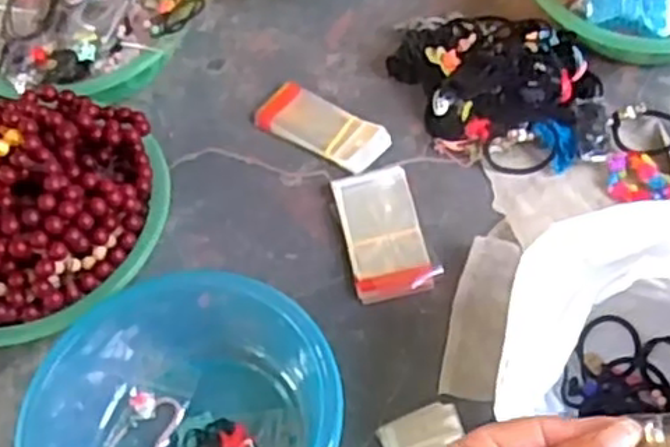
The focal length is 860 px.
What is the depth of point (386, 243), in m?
0.730
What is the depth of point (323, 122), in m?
0.799
